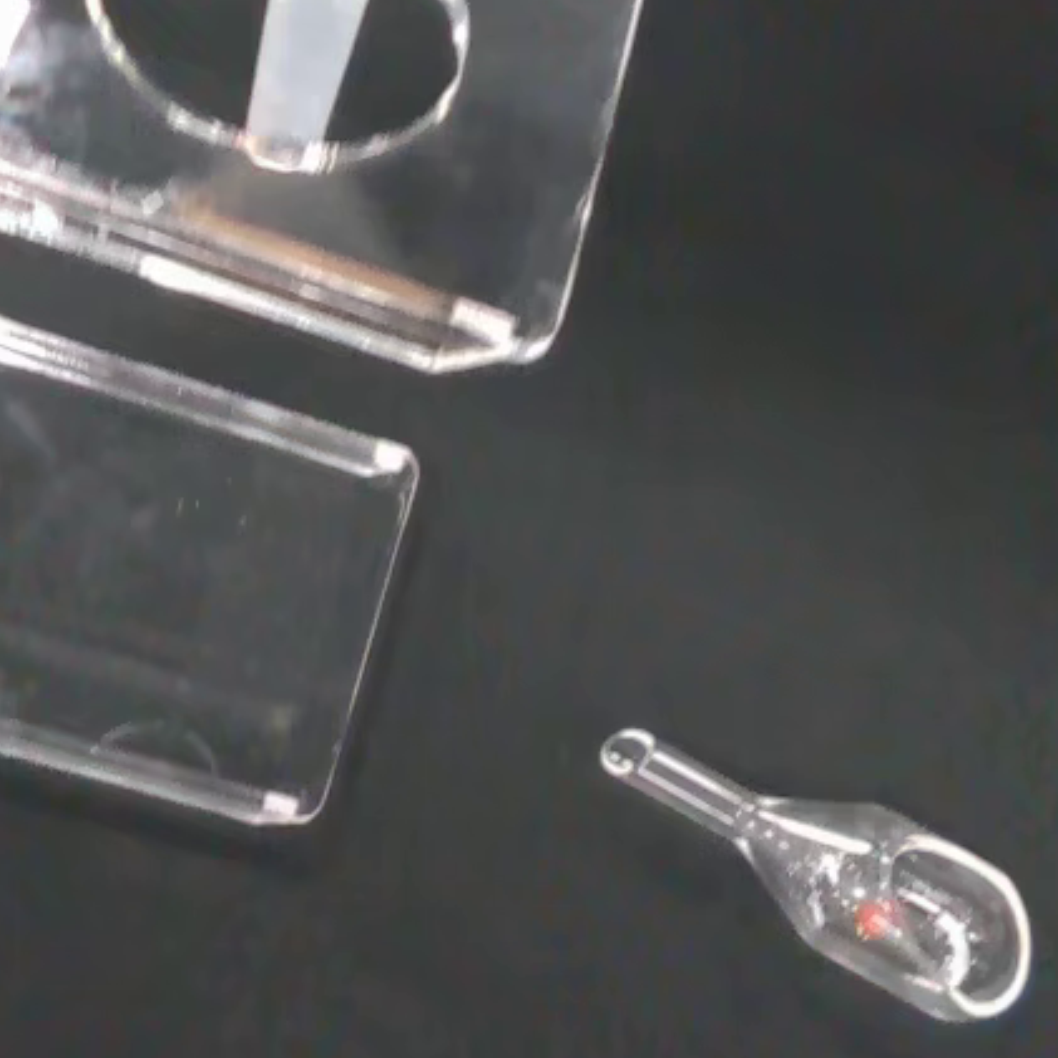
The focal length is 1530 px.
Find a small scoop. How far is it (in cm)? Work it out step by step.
Pixel: (848, 878)
Opposite edges: (608, 737), (1026, 979)
Span in pixels = √((1026 − 608)² + (979 − 737)²) = 483 px
True span ≈ 10.9 cm
Distance = focal length × true span ÷ span in pixels = 1530 × 10.9 ÷ 483 = 34.5 cm
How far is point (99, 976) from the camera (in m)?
0.31
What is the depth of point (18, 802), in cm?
32.2
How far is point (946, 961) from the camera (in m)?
0.35
